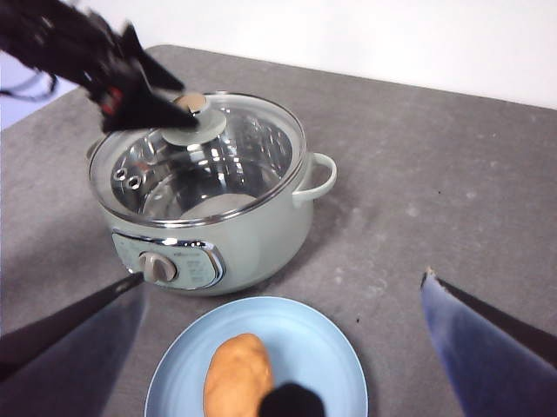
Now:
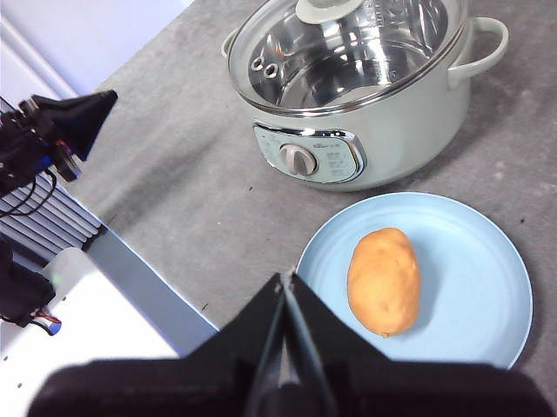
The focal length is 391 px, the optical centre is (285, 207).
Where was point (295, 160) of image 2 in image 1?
[154, 267]
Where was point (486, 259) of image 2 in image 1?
[331, 358]
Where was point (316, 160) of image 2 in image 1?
[176, 267]
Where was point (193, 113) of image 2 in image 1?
[45, 210]
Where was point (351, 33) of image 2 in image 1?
[213, 150]
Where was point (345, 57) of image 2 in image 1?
[208, 170]
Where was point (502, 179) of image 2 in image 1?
[341, 283]
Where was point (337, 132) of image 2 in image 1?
[197, 242]
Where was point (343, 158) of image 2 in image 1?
[203, 266]
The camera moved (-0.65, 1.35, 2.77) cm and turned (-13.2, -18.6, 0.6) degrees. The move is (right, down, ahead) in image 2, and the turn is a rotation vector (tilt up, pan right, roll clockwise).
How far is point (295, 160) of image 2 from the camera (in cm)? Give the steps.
Same point in image 1: (154, 267)
Lens distortion: small
Without the rotation = (154, 267) rotated by (13.2, 18.6, -0.6) degrees = (287, 176)
Disparity in y = 176 - 160 = 16 px
Pixels from centre = 176 - 207 = -31 px
Depth = (focal length * move down - pixels from centre * move ahead) / disparity = (391 * 1.35 - (-31) * 2.77) / 16 = (527.85 - (-85.87)) / 16 = 613.72 / 16 = 38.4 cm
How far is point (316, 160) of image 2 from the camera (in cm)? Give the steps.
Same point in image 1: (176, 267)
Lens distortion: small
Without the rotation = (176, 267) rotated by (13.2, 18.6, -0.6) degrees = (307, 176)
Disparity in y = 176 - 160 = 16 px
Pixels from centre = 176 - 207 = -31 px
Depth = (focal length * move down - pixels from centre * move ahead) / disparity = (391 * 1.35 - (-31) * 2.77) / 16 = (527.85 - (-85.87)) / 16 = 613.72 / 16 = 38.4 cm
